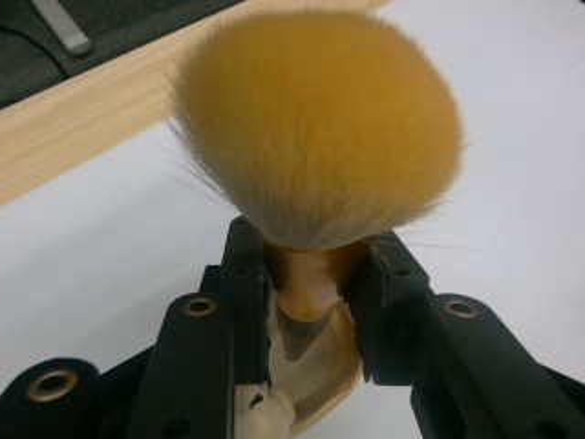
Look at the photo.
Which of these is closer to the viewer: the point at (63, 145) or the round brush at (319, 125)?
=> the round brush at (319, 125)
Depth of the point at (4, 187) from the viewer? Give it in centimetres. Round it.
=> 27cm
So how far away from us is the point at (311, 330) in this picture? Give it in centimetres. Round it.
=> 12cm
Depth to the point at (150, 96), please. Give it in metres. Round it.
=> 0.32m
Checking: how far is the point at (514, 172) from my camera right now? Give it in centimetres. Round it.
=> 31cm
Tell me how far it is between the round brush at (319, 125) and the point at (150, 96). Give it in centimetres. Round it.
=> 31cm
